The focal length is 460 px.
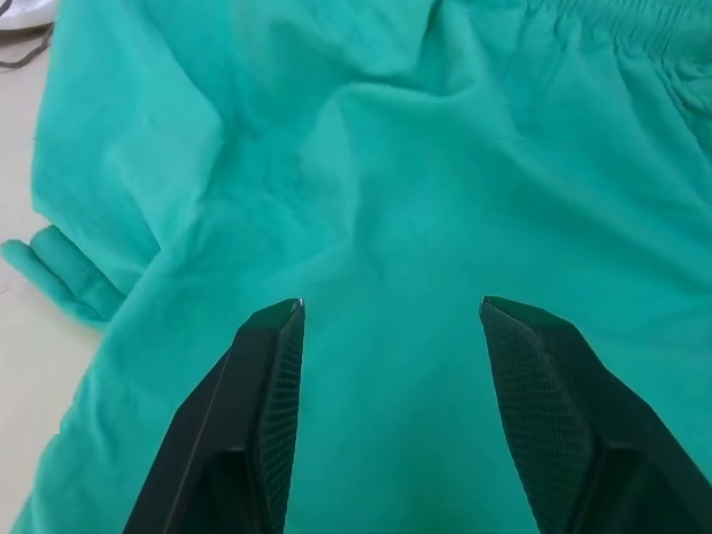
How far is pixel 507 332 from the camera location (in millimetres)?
88

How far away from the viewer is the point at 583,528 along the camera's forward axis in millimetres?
63

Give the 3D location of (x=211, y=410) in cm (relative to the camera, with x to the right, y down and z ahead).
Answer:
(-2.1, 2.1, 6.5)

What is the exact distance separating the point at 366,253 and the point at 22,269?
0.130 meters

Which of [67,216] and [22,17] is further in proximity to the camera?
[22,17]

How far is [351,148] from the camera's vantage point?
16.7cm

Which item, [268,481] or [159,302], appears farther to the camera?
[159,302]

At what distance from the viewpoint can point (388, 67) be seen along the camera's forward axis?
6.18 inches

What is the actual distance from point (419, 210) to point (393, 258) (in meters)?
0.022

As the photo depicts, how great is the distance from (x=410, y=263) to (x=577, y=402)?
10.1cm

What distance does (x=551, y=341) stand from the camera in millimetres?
73

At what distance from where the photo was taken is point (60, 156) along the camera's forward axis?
172 millimetres

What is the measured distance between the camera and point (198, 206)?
6.27 inches

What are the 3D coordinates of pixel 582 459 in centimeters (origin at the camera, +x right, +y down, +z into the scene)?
(3.1, 2.6, 6.1)

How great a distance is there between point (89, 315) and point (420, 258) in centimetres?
11.7

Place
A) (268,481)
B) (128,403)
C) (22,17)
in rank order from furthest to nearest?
(22,17)
(128,403)
(268,481)

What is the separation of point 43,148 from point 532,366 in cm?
18.8

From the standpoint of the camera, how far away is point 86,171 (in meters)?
0.172

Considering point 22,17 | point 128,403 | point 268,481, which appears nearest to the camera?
point 268,481

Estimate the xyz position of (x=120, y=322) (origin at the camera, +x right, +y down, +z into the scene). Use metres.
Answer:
(-0.077, 0.018, 0.147)

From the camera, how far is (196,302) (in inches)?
5.96

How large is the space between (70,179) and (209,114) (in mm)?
59

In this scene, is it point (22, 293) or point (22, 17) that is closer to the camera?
point (22, 293)
